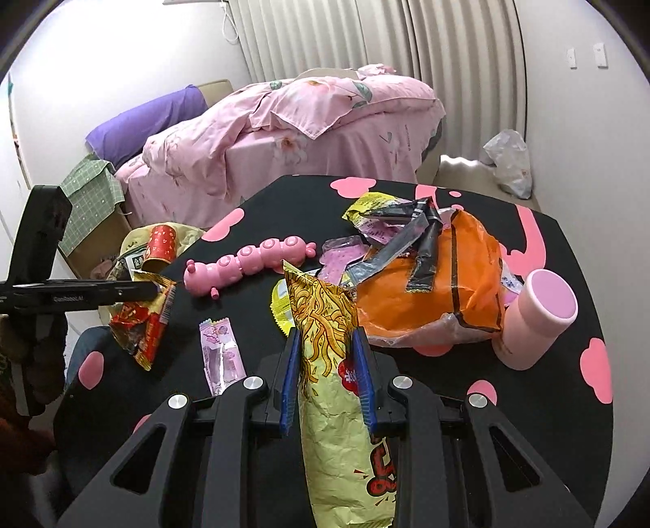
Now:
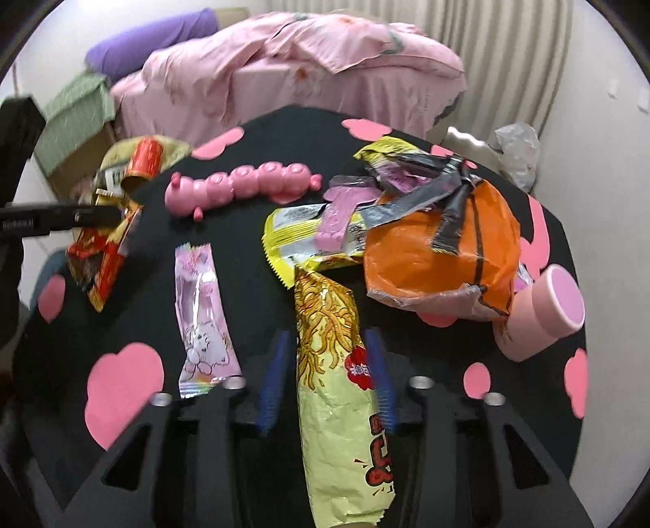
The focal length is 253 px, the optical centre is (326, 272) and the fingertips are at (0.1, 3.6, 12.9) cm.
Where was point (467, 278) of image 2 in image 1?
[445, 308]
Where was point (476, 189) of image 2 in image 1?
[453, 221]
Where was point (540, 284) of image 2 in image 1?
[524, 293]
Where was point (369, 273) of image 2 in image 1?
[362, 323]
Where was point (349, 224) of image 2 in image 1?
[341, 283]
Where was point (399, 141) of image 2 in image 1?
[377, 195]
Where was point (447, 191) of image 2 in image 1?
[418, 234]
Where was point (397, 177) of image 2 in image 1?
[377, 231]
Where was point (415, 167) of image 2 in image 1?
[391, 219]
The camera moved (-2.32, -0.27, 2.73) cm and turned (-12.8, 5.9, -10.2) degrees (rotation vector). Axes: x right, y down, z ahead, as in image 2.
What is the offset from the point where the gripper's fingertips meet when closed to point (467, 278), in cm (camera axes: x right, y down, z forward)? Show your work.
Same point in image 1: (445, 308)
Lens distortion: too large to triangulate
Depth: about 13.2 cm
Right of the camera: about 8.3 cm
Down from the camera: about 0.3 cm
Offset = (right, down, depth) - fingertips = (8.3, 0.3, 13.2) - (0.1, 3.6, 12.9) = (8.2, -3.3, 0.3) cm
Would closing now pinch that exact spot? no
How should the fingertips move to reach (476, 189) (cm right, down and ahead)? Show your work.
Same point in image 1: (453, 221)
Lens distortion: too large to triangulate
Depth: about 19.4 cm
Right of the camera: about 13.9 cm
Down from the camera: about -7.7 cm
Offset = (right, down, depth) - fingertips = (13.9, -7.7, 19.4) - (0.1, 3.6, 12.9) = (13.8, -11.3, 6.5) cm
Would closing now pinch that exact spot? no
